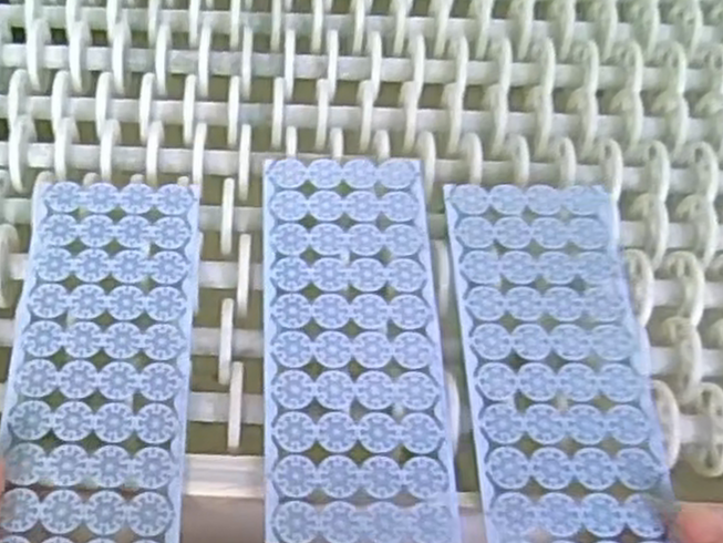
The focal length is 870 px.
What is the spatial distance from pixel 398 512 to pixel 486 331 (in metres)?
0.094

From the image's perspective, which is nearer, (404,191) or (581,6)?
(404,191)

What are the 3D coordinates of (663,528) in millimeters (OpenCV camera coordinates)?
(121, 104, 371)

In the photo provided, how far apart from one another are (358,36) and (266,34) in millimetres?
54

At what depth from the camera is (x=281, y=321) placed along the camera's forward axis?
39.4 centimetres

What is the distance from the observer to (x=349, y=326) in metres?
0.398

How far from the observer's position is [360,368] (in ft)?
1.274

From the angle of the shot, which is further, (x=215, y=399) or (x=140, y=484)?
(x=215, y=399)

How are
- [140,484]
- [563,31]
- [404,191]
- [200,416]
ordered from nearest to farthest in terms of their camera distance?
[140,484], [200,416], [404,191], [563,31]

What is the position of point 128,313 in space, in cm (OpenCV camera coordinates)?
(-10.6, 1.9, 38.7)

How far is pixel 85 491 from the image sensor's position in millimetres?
345

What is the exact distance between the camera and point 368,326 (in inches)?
15.73

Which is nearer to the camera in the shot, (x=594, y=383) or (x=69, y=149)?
(x=594, y=383)

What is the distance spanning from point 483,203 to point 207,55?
0.175 meters

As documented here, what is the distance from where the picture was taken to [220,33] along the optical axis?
50.7cm

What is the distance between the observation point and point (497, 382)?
0.393m

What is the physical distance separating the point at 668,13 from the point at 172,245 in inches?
13.24

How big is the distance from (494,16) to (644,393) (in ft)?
0.839

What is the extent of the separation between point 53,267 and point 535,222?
0.233 m

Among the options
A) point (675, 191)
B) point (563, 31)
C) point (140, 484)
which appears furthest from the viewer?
point (563, 31)

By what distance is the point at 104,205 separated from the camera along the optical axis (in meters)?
0.413

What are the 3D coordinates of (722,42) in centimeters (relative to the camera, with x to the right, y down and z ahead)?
(20.4, -13.1, 53.4)

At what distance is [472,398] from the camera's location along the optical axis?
1.276 feet
